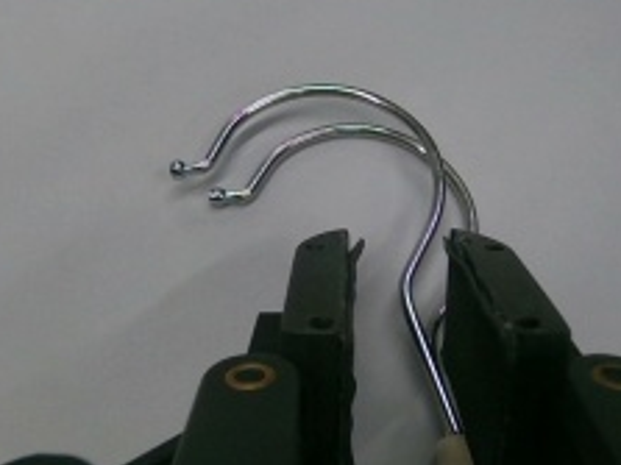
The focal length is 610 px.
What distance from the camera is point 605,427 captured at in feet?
0.192

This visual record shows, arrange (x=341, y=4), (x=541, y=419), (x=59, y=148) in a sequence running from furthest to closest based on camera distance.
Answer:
(x=341, y=4)
(x=59, y=148)
(x=541, y=419)

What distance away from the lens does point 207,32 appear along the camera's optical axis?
5.66 inches

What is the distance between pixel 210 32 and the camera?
0.472ft

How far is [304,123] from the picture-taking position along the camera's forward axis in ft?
0.435

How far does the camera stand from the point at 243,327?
111mm

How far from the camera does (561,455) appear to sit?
0.068 metres

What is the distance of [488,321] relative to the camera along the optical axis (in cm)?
7.4

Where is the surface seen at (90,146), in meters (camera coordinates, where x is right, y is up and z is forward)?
(-0.045, 0.018, 0.127)

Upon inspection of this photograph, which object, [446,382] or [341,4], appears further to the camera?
[341,4]

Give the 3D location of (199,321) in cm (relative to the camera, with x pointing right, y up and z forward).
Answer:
(-2.0, -1.6, 11.1)

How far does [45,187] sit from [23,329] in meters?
0.029

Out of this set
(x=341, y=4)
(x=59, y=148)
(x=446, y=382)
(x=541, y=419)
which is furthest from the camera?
(x=341, y=4)

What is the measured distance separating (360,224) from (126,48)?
0.068 meters

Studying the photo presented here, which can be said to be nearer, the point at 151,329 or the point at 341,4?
the point at 151,329

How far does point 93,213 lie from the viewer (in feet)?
0.394

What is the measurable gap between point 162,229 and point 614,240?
9.2 cm

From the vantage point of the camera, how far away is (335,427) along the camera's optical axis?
7.2cm

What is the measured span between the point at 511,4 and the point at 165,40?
0.087 meters

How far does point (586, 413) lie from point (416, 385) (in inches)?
1.85

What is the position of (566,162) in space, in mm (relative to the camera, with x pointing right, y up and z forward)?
(57, 15, 131)

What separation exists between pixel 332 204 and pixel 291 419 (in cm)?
6.7
